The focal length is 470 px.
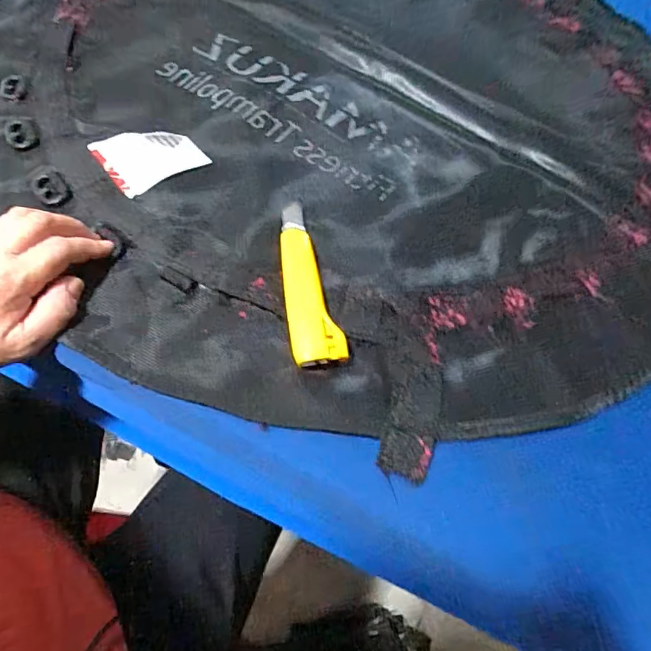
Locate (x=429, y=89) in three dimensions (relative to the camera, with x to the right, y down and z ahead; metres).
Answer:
(0.129, -0.292, 0.583)

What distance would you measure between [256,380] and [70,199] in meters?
0.240

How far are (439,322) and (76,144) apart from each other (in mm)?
388

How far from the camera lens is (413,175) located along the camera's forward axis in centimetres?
48.7

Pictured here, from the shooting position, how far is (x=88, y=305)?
14.65 inches

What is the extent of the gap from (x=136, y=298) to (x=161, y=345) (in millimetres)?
49

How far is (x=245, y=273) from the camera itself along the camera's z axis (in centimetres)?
40.1

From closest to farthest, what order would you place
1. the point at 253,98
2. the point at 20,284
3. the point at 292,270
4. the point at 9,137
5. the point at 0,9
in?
1. the point at 20,284
2. the point at 292,270
3. the point at 9,137
4. the point at 253,98
5. the point at 0,9

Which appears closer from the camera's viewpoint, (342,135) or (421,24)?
(342,135)

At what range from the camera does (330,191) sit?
46.5 centimetres

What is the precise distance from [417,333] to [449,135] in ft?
0.889

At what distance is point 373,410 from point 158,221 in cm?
25.6

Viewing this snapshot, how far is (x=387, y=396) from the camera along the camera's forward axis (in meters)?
0.351

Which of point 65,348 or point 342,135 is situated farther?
point 342,135

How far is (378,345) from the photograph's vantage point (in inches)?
14.99

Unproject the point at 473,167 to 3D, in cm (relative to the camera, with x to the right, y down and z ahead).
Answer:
(15.8, -16.9, 50.5)

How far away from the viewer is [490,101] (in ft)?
1.960

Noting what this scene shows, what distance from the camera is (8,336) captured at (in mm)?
339

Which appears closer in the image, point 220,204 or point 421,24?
point 220,204

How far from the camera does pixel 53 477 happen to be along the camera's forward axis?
50.1 centimetres

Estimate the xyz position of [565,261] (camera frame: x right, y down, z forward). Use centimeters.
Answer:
(22.6, -6.1, 44.6)

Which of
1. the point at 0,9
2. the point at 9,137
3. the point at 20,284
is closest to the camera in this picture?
the point at 20,284

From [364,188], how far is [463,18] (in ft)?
1.564
